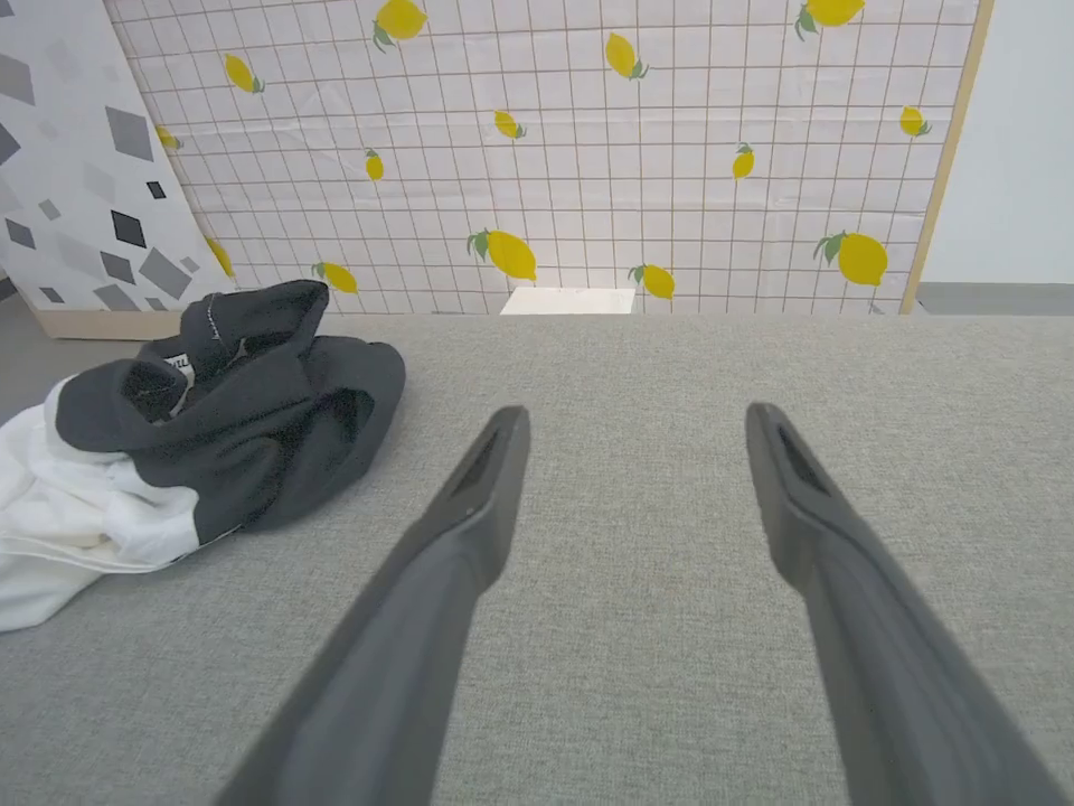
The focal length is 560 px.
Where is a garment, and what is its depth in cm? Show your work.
Location: (181, 447)
Edge pixels: (98, 366), (177, 560)
Apparent span = √((177 − 98)² + (560 − 366)²) = 209 px
Actual span ≈ 10.3 cm
Depth = focal length × actual span ÷ apparent span = 560 × 10.3 ÷ 209 = 27.6 cm
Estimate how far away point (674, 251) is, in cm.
89.9
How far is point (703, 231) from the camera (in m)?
0.873
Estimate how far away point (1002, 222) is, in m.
0.965
